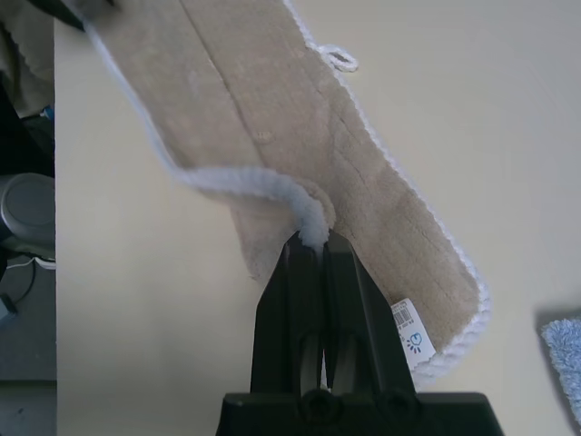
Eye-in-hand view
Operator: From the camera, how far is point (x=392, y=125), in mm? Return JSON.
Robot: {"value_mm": 248}
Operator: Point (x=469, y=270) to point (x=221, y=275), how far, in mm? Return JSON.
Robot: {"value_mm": 148}
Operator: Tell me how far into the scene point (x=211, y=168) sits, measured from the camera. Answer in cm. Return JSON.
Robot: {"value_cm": 22.6}
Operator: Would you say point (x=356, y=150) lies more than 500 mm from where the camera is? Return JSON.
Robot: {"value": false}
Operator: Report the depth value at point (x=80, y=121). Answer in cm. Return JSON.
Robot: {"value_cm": 24.2}
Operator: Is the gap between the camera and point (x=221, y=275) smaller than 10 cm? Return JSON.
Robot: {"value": false}
